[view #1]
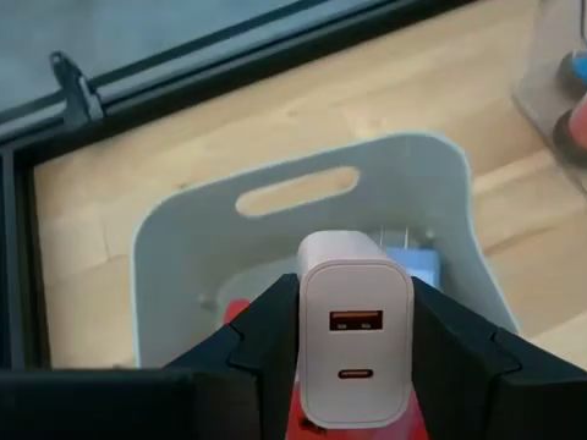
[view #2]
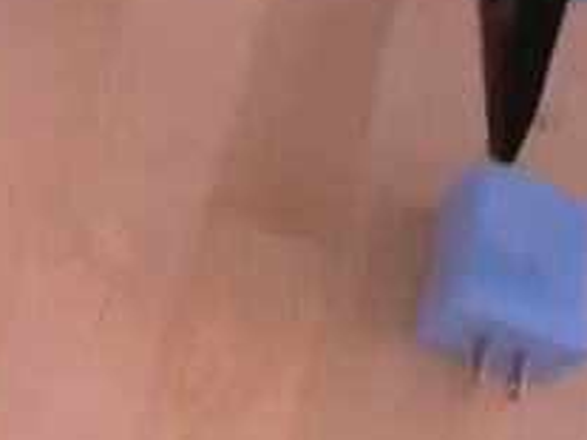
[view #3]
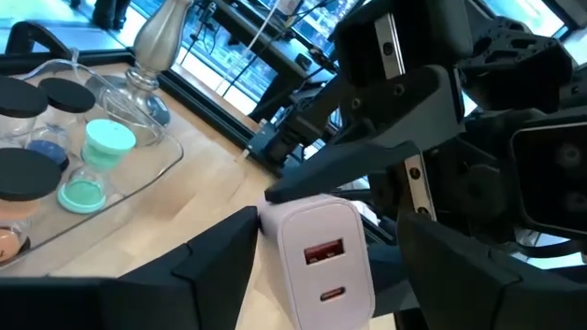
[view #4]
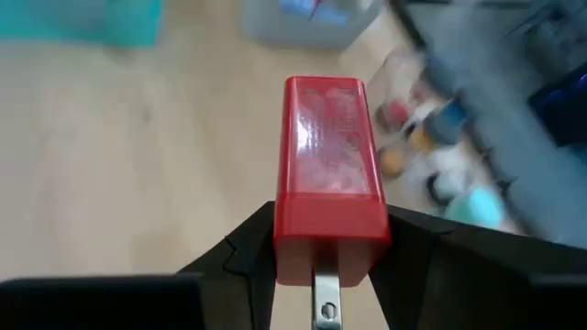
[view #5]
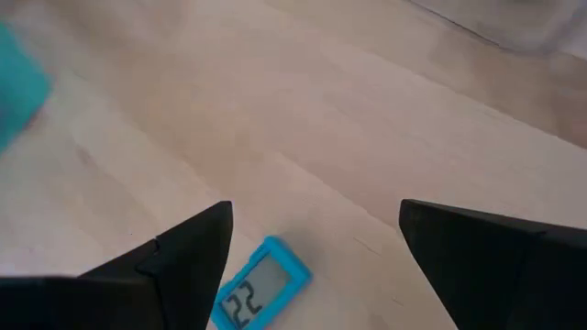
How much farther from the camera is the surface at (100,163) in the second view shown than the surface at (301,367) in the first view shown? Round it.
0.20 m

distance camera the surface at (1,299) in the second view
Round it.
0.26 m

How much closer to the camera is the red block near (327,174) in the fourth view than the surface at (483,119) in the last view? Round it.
0.10 m

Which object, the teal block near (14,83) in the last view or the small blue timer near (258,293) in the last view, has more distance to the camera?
the teal block

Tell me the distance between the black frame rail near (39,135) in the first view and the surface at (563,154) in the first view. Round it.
0.35 m

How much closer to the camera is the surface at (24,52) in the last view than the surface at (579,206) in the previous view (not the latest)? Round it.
1.78 m

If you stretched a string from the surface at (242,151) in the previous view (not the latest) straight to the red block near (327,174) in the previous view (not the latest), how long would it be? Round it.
0.27 m

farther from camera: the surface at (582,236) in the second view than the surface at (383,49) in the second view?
nope

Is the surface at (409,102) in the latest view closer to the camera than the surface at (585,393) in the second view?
yep

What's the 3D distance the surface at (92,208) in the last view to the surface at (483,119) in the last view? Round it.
0.30 m

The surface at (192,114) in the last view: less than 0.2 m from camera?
nope

